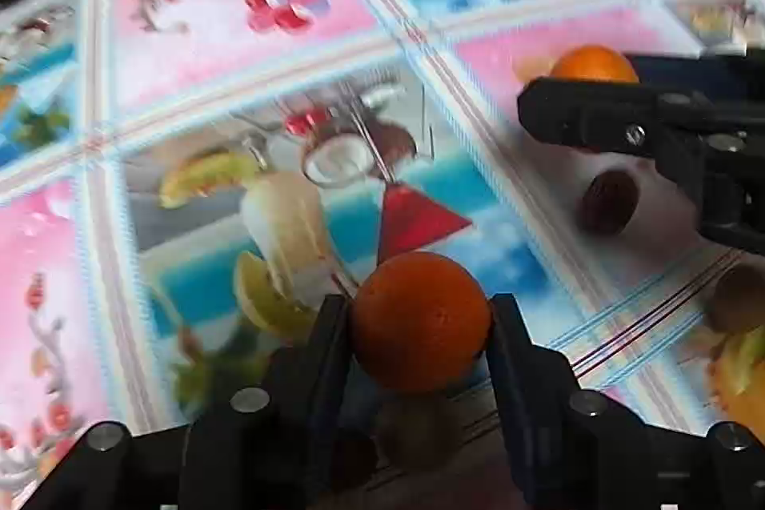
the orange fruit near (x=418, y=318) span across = 31 millimetres
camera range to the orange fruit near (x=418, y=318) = 102 millimetres
